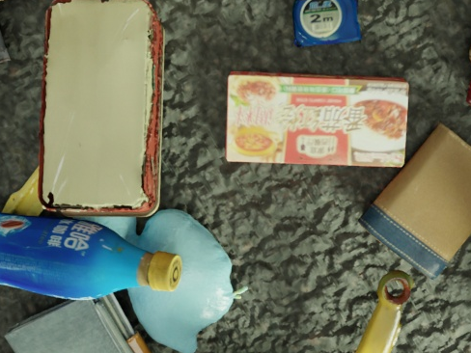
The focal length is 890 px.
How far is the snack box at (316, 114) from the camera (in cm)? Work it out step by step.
Edges: (226, 116), (406, 123)
Real size ≈ 15.3 cm
Size in the image = √((406 - 226)² + (123 - 116)²) = 180 px
Distance = focal length × real size / size in the image = 890 × 15.3 / 180 = 75.7 cm
